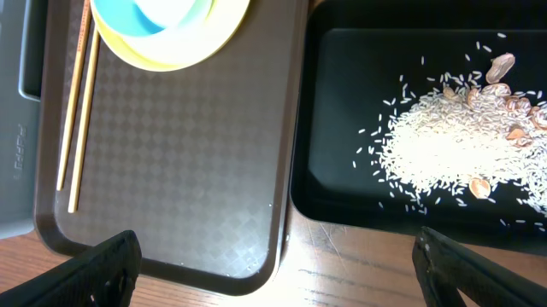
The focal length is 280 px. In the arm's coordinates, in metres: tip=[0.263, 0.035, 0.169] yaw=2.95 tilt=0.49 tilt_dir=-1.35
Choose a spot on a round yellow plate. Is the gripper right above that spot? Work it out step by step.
Round yellow plate: at (217, 29)
Where the gripper would land: (309, 191)
Error right in the picture ≈ -0.093 m
Error up in the picture ≈ 0.163 m
Picture right, in the arm's axes = (cos(yaw), sin(yaw)) = (cos(2.95), sin(2.95)) = (-0.982, 0.190)
Picture up, in the arm's axes = (-sin(yaw), cos(yaw)) = (-0.190, -0.982)
Move = error right × picture right + error up × picture up = -0.093 × (-0.982, 0.190) + 0.163 × (-0.190, -0.982) = (0.060, -0.178) m
New position = tip + move = (0.263, 0.035) + (0.060, -0.178) = (0.323, -0.143) m
Distance to move = √(0.060² + (-0.178)²) = 0.188 m
Lined up (within 0.02 m)? 0.188 ≥ 0.02, so no
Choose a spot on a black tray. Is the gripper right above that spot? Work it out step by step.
Black tray: at (371, 37)
Where the gripper would land: (309, 191)
Error right in the picture ≈ 0.058 m
Error up in the picture ≈ 0.145 m
Picture right, in the arm's axes = (cos(yaw), sin(yaw)) = (cos(2.95), sin(2.95)) = (-0.982, 0.190)
Picture up, in the arm's axes = (-sin(yaw), cos(yaw)) = (-0.190, -0.982)
Move = error right × picture right + error up × picture up = 0.058 × (-0.982, 0.190) + 0.145 × (-0.190, -0.982) = (-0.085, -0.131) m
New position = tip + move = (0.263, 0.035) + (-0.085, -0.131) = (0.178, -0.096) m
Distance to move = √((-0.085)² + (-0.131)²) = 0.156 m
Lined up (within 0.02 m)? 0.156 ≥ 0.02, so no
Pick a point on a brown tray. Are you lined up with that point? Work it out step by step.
Brown tray: at (185, 178)
Where the gripper would land: (309, 191)
Error right in the picture ≈ -0.133 m
Error up in the picture ≈ 0.009 m
Picture right, in the arm's axes = (cos(yaw), sin(yaw)) = (cos(2.95), sin(2.95)) = (-0.982, 0.190)
Picture up, in the arm's axes = (-sin(yaw), cos(yaw)) = (-0.190, -0.982)
Move = error right × picture right + error up × picture up = -0.133 × (-0.982, 0.190) + 0.009 × (-0.190, -0.982) = (0.129, -0.034) m
New position = tip + move = (0.263, 0.035) + (0.129, -0.034) = (0.392, 0.001) m
Distance to move = √(0.129² + (-0.034)²) = 0.133 m
Lined up (within 0.02 m)? 0.133 ≥ 0.02, so no
